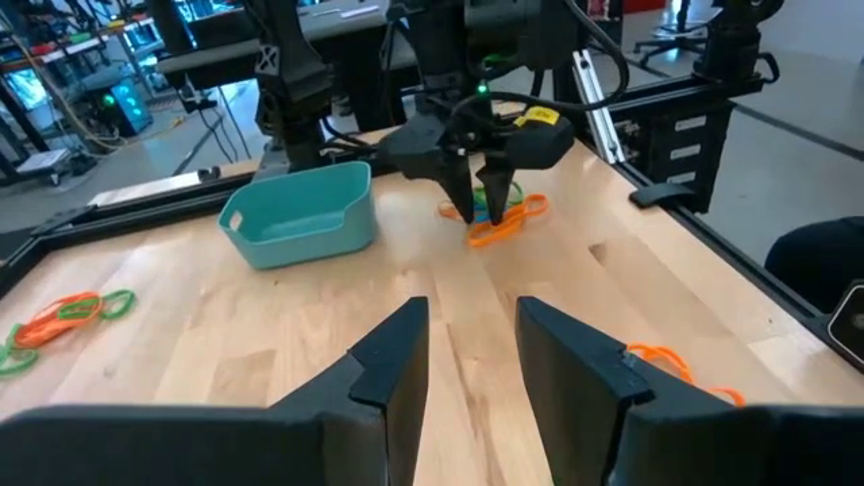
### From this photo, how wide is the teal basket at pixel [299, 218]?
142 mm

### Where along the depth axis is the teal basket at pixel [299, 218], counting from the camera?
509 mm

